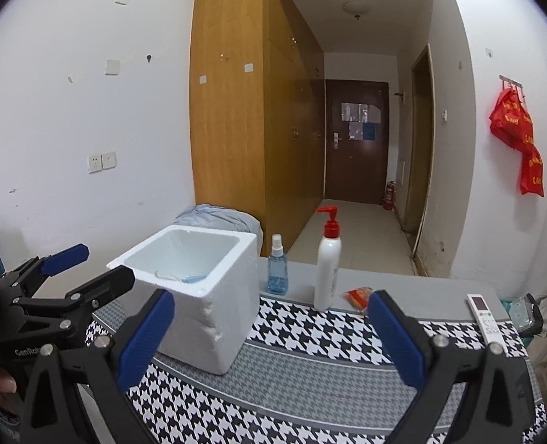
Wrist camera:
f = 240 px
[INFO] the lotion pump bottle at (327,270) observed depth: 15 inches
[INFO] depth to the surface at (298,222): 97 inches
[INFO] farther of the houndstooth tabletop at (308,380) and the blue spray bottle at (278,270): the blue spray bottle
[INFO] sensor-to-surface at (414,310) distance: 15 inches
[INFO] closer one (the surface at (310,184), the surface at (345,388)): the surface at (345,388)
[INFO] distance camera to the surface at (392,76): 112 inches
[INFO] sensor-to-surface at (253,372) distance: 12 inches
